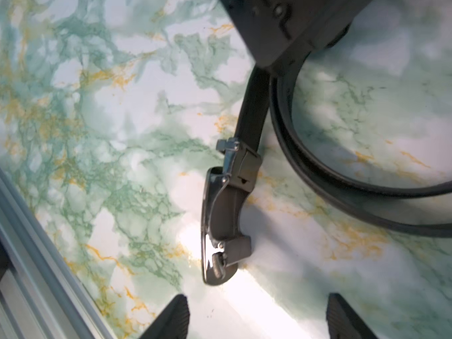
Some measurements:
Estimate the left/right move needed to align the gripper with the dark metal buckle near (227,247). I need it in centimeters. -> 1.5 cm to the left.
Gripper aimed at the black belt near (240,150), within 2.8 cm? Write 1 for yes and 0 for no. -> 0
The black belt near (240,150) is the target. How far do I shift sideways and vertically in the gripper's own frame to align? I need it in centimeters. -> 0.7 cm to the left, then 4.2 cm up.
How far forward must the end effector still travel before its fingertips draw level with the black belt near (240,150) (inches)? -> 2.7 in.
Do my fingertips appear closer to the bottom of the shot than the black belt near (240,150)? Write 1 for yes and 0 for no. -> 1.
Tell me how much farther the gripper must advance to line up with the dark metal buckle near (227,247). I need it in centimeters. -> 4.3 cm.
